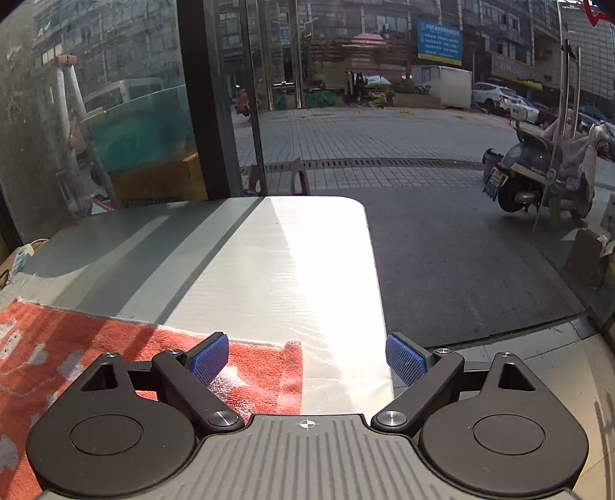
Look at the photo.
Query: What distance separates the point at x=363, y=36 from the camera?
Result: I'd say 164.1 in.
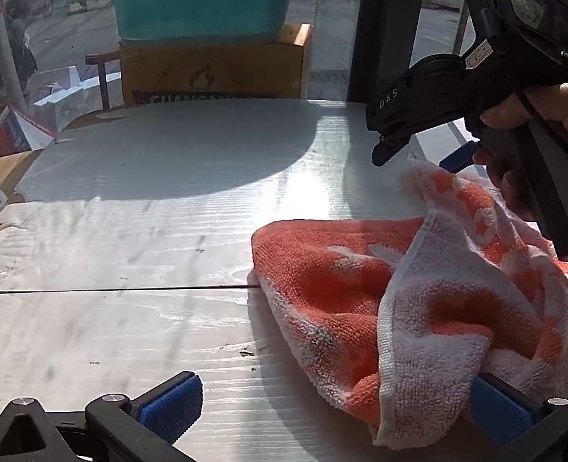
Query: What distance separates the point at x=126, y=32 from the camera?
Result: I'd say 19.8 in.
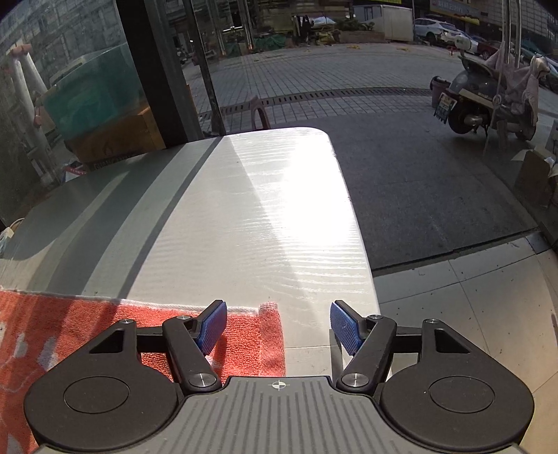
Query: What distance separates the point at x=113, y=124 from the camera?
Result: I'd say 17.7 in.
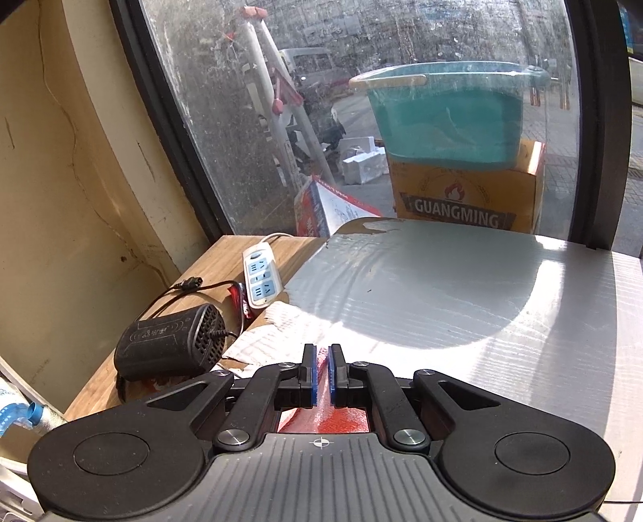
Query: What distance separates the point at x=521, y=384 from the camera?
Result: I'd say 8.0 in.
